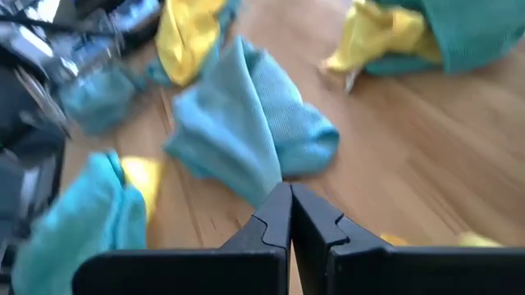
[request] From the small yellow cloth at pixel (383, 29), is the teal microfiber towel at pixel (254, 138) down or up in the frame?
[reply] Down
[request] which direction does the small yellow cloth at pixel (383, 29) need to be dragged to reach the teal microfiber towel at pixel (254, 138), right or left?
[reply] Left
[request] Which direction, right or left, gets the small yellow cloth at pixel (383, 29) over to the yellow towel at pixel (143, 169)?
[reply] Left
